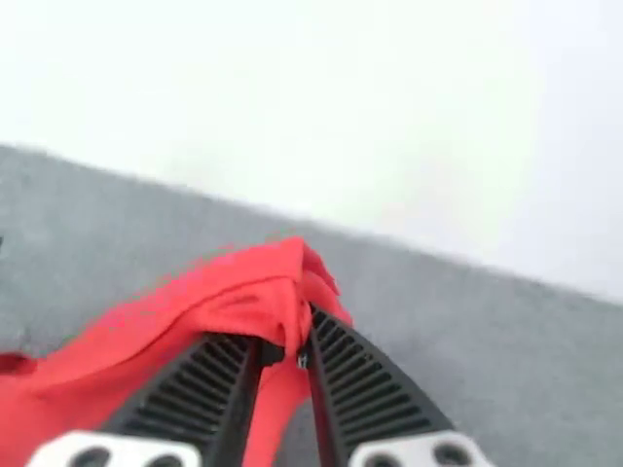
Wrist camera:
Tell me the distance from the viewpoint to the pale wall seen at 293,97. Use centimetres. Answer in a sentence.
The pale wall seen at 293,97 appears at a camera distance of 47.4cm.
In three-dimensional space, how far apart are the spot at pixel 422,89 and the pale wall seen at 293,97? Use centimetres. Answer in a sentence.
The segment joining the spot at pixel 422,89 and the pale wall seen at 293,97 has a length of 13.6cm.
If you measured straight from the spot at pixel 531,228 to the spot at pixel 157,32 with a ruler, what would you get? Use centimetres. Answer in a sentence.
Taking depth into account, the spot at pixel 531,228 and the spot at pixel 157,32 are 47.1cm apart.
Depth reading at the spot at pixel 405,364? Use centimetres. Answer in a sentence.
From where the picture was taken, the spot at pixel 405,364 is about 42.5cm away.
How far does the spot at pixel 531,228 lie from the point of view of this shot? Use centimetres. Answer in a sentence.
The spot at pixel 531,228 sits 52.6cm from the camera.
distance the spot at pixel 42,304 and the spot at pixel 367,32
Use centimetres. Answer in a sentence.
The vector from the spot at pixel 42,304 to the spot at pixel 367,32 has a length of 39.5cm.
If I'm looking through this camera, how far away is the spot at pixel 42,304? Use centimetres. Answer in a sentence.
Judging by eye, the spot at pixel 42,304 is 39.6cm from the camera.
